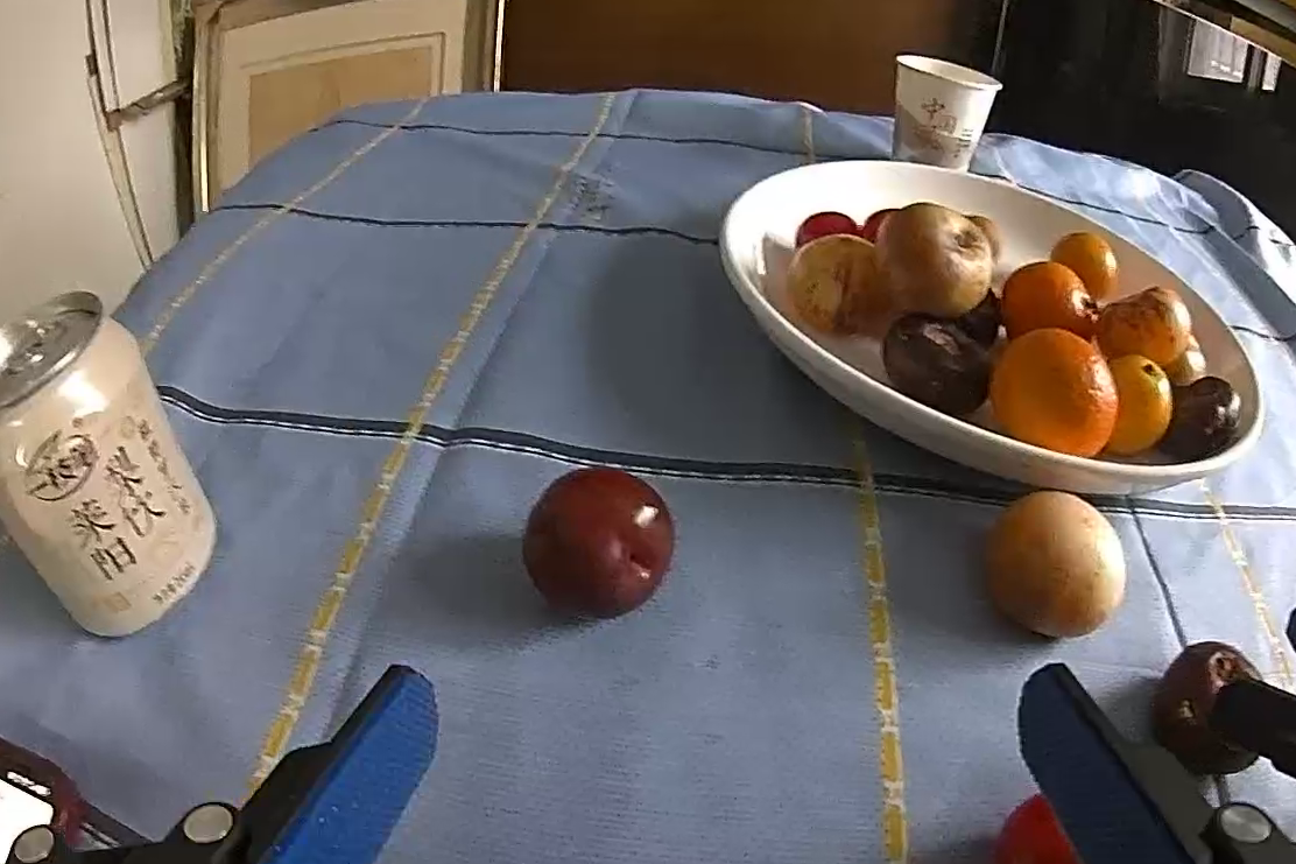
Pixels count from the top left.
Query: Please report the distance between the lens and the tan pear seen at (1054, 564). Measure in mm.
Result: The estimated depth of the tan pear seen at (1054, 564) from the camera is 186 millimeters.
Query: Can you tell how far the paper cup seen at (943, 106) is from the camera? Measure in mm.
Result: The camera is separated from the paper cup seen at (943, 106) by 410 millimeters.
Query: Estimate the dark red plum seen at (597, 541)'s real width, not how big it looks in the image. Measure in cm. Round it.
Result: Width-wise, the dark red plum seen at (597, 541) comes in at 4 centimeters.
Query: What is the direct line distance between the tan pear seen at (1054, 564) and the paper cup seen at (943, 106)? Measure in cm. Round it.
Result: distance from the tan pear seen at (1054, 564) to the paper cup seen at (943, 106) is roughly 35 centimeters
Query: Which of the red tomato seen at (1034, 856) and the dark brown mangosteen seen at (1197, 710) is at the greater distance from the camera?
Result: Of the red tomato seen at (1034, 856) and the dark brown mangosteen seen at (1197, 710), the one farther from the camera is the dark brown mangosteen.
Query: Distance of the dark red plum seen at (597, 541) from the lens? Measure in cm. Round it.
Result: The camera sees the dark red plum seen at (597, 541) at a depth of 18 centimeters.
